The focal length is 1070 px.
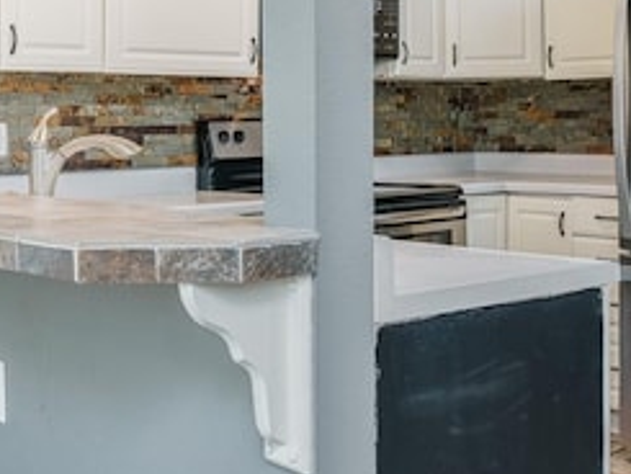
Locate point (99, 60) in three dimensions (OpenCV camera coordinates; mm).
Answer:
(-664, -539, 3200)

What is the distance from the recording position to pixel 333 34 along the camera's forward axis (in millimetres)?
1333

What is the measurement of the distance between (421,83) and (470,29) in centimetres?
45

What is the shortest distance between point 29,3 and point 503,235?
7.14 ft

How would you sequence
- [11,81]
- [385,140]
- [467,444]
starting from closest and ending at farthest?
[467,444] < [11,81] < [385,140]

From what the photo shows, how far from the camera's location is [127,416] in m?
1.70

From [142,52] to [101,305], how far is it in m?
1.74

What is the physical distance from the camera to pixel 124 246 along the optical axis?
123 centimetres

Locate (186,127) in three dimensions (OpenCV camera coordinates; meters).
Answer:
(-0.47, -0.40, 3.87)

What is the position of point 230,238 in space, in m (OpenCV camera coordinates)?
(-0.10, 0.00, 1.29)

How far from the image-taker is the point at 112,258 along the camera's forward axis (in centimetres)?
121

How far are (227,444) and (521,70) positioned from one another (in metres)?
3.21

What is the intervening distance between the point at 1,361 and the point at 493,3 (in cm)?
302

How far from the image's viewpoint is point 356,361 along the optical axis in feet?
4.70

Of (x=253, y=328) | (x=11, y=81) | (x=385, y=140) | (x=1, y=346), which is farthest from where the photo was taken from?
(x=385, y=140)

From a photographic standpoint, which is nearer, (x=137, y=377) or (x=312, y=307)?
(x=312, y=307)

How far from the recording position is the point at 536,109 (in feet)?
16.1

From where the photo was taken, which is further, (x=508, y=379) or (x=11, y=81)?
(x=11, y=81)

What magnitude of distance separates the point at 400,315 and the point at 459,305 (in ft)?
0.45

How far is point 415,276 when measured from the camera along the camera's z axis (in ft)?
5.58

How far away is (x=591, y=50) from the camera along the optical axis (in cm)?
427

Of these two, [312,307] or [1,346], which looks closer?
[312,307]

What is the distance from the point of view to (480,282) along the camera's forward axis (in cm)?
165
